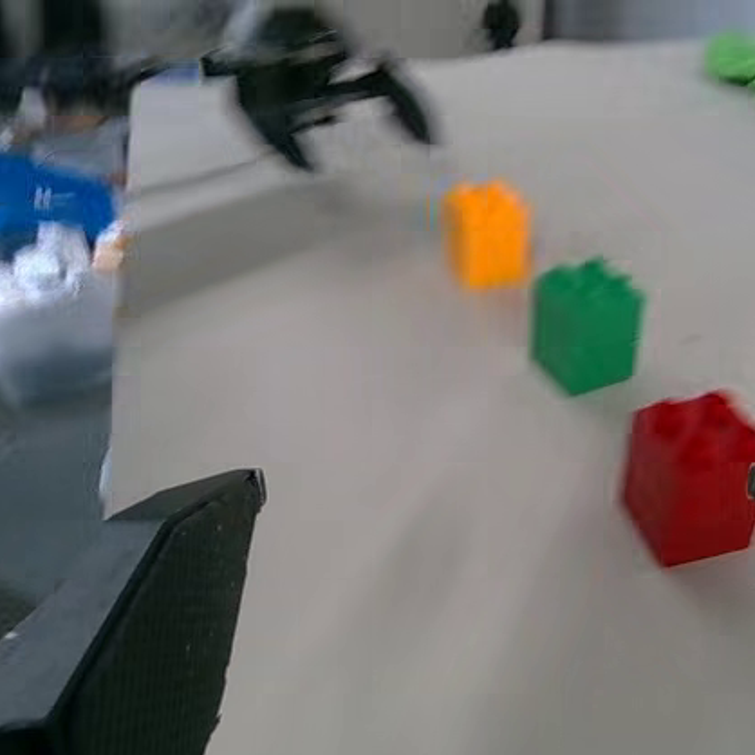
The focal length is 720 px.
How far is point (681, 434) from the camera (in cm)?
19.8
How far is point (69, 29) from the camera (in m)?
0.325
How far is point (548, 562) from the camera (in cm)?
21.3
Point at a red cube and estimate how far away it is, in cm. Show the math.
Location: (694, 450)
Edges: (681, 401), (717, 555)
Size in pixels = √((717 - 681)² + (555 - 401)²) = 158 px
Physical size ≈ 4.7 cm
Depth = focal length × physical size / size in pixels = 720 × 4.7 / 158 = 21.4 cm
